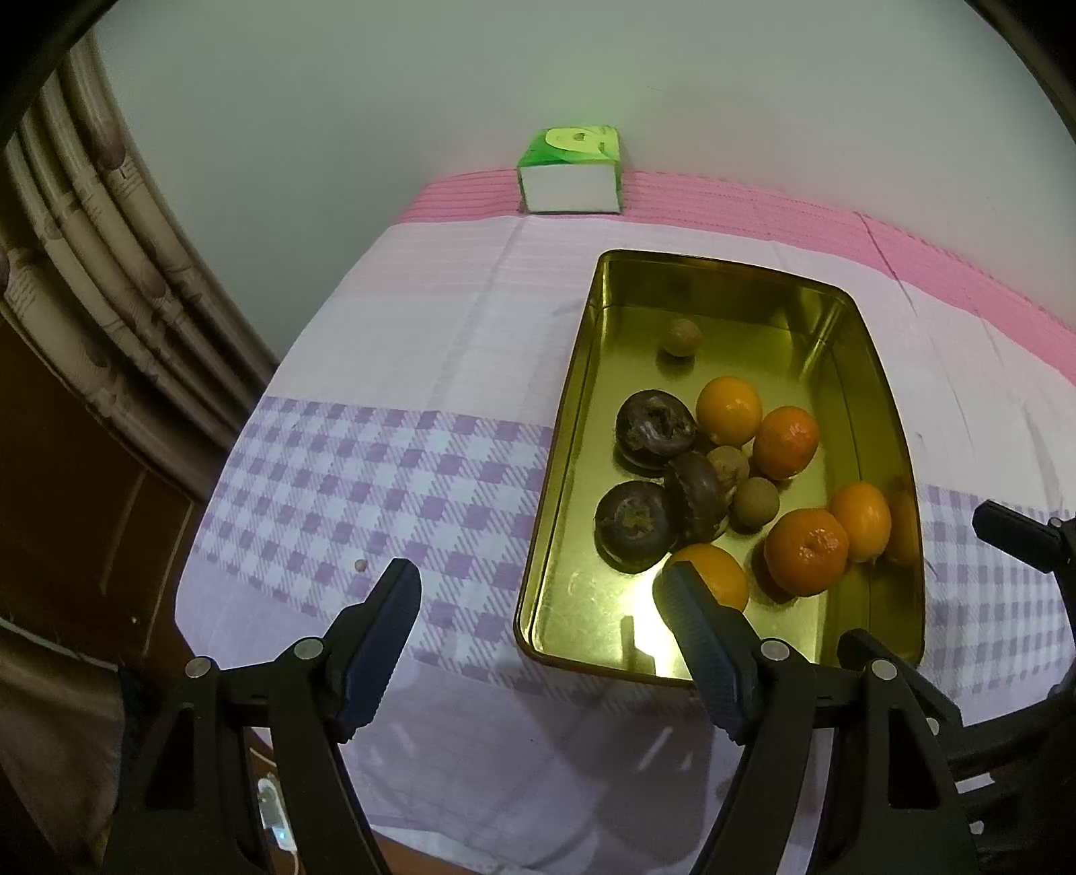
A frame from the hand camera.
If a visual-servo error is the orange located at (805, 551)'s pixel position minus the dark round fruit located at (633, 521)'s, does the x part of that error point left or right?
right
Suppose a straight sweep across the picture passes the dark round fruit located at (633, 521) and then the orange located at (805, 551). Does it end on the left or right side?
right
